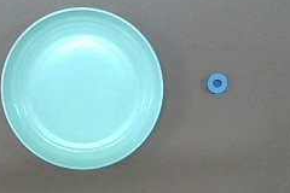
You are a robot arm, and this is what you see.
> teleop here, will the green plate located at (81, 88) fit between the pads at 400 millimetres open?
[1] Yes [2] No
[1] Yes
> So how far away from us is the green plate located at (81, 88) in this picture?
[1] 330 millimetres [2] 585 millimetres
[2] 585 millimetres
